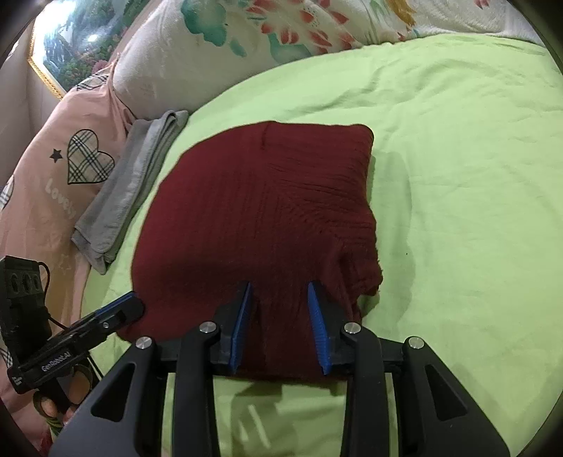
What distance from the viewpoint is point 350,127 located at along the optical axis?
18.7 centimetres

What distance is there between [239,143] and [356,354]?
21.8 cm

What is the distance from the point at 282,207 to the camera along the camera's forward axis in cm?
14.4

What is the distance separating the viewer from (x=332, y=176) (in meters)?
0.14

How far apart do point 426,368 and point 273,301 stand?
0.09 meters

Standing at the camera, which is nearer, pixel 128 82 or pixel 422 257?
pixel 422 257

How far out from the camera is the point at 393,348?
68 mm

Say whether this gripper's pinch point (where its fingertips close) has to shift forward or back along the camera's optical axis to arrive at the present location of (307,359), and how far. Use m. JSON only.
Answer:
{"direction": "back", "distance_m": 0.028}

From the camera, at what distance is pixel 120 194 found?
1.480 ft

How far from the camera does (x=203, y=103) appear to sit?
50.3cm

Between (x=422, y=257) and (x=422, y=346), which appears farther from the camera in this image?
(x=422, y=257)

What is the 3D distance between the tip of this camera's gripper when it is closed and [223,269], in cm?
3.8

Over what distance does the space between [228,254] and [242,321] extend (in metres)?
0.06

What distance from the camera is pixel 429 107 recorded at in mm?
181

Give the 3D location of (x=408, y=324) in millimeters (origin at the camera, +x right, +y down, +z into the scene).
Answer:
(81, 58, 107)

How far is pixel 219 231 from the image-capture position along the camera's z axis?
14.8 centimetres

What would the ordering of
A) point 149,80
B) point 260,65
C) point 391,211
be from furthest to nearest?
point 149,80, point 260,65, point 391,211

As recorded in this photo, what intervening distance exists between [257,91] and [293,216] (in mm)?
375

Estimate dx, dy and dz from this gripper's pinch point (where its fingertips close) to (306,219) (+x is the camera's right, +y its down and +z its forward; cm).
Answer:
(1.6, -4.4, 0.3)

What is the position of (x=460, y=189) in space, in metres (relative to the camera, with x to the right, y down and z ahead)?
(0.145, -0.033, 0.124)

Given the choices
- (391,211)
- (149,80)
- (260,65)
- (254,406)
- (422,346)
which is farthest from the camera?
(149,80)

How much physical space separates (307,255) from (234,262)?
45 mm

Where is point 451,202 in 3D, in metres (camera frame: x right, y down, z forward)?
(0.133, -0.022, 0.126)

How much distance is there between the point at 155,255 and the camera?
154mm

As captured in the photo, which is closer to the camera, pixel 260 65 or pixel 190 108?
pixel 260 65

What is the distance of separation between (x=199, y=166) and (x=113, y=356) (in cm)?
32.6

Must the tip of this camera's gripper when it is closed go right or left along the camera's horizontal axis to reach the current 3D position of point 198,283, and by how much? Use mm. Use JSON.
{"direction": "left", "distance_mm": 56}
